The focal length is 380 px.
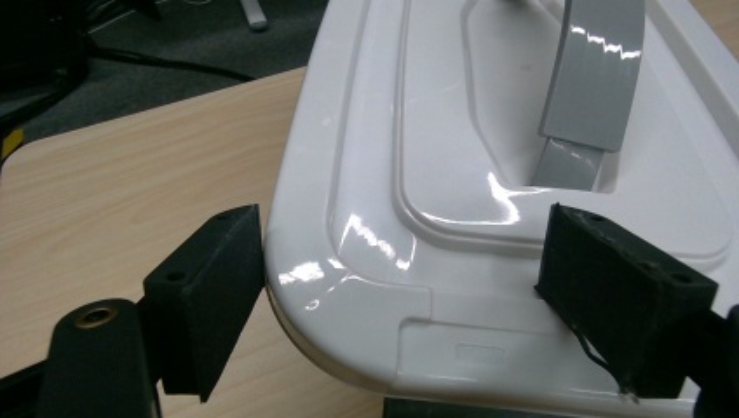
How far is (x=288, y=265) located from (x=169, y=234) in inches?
7.75

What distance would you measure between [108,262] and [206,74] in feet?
4.236

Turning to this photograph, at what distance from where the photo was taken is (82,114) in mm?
1216

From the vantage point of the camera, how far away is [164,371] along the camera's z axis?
68mm

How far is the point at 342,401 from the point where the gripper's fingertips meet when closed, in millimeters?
129

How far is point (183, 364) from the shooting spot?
67 mm

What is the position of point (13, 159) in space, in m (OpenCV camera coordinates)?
(-0.275, -0.039, 0.290)

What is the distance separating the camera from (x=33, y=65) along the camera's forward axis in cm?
120.9

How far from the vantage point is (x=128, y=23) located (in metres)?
1.528

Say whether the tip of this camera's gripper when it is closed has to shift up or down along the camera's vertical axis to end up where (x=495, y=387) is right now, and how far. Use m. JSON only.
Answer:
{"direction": "down", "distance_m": 0.031}

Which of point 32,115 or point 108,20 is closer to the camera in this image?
point 32,115

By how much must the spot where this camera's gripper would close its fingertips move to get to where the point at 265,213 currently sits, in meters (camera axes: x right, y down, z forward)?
(-0.083, -0.005, 0.153)

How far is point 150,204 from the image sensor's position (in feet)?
0.879

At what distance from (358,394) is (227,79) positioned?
1359 millimetres

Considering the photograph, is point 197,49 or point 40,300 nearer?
point 40,300

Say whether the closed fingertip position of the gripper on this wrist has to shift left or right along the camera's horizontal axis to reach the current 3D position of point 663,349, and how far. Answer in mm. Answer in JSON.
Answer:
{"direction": "right", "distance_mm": 42}

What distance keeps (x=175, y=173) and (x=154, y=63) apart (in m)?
1.356

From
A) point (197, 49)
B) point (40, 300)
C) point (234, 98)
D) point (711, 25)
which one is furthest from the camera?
point (197, 49)

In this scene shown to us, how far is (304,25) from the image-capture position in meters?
1.544

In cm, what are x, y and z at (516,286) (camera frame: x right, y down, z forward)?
(3.9, 2.0, 10.0)

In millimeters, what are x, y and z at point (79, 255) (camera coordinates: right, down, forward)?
(-190, 30, 245)

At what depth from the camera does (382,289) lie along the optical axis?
0.094 m

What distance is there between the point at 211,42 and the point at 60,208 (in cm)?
141.5

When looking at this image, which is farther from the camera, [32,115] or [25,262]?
[32,115]

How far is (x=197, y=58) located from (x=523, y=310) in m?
1.589

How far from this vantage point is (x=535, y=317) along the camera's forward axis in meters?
0.092

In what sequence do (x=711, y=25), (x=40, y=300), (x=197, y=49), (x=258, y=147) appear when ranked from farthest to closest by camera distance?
1. (x=197, y=49)
2. (x=711, y=25)
3. (x=258, y=147)
4. (x=40, y=300)
